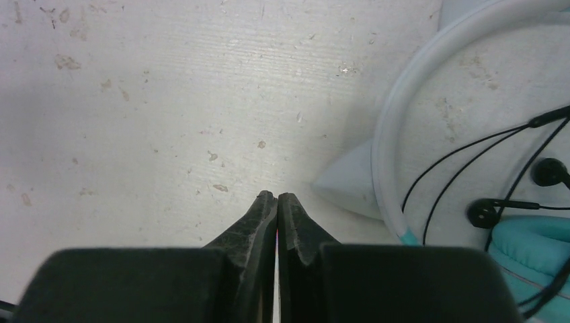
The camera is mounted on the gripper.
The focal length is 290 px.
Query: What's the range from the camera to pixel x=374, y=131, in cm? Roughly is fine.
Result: 19 centimetres
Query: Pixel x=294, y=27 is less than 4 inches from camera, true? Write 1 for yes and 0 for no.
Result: 0
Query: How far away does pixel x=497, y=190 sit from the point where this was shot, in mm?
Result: 185 millimetres
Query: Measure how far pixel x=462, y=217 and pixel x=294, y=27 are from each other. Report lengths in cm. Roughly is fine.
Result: 17 centimetres
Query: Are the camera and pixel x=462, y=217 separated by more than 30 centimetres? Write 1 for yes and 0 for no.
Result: 0
